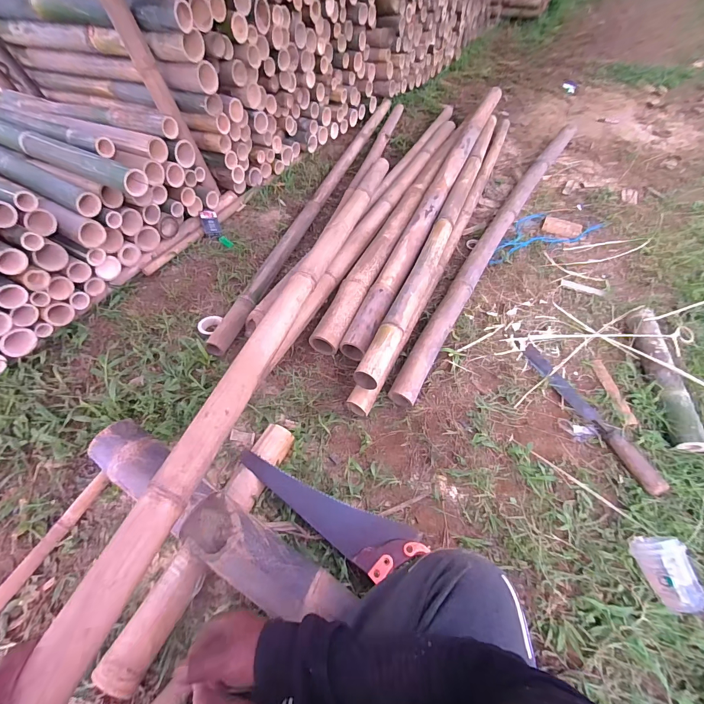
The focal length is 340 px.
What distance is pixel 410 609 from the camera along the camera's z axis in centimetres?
43.7

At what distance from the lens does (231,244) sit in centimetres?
131.6

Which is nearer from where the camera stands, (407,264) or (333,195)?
(407,264)

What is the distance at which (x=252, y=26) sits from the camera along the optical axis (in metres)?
1.13

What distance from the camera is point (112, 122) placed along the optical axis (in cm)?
116.8

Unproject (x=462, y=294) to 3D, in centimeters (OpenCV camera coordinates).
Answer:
(33.6, -17.4, 104.5)

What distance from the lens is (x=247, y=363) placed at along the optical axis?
2.164 ft

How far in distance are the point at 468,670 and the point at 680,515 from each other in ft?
2.33

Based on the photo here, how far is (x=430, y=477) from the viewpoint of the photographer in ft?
2.57

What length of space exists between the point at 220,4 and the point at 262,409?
3.934 ft

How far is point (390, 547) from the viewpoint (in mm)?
666

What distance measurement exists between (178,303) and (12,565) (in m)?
0.74

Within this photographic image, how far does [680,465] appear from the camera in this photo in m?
0.77

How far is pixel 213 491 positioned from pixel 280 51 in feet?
4.97

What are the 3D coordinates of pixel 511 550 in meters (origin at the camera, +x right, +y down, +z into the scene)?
(0.323, 0.402, 0.695)

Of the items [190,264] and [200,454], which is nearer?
[200,454]

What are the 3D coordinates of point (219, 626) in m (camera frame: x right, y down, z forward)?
(-0.167, 0.345, 0.430)

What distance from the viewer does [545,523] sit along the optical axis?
72.3cm

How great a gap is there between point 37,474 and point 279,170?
1411mm

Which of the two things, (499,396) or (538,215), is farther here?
(538,215)

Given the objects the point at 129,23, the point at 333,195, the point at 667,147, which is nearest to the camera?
the point at 129,23

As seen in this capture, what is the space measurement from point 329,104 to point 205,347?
1.47 metres

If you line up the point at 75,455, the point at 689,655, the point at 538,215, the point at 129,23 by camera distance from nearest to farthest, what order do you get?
the point at 689,655, the point at 75,455, the point at 129,23, the point at 538,215
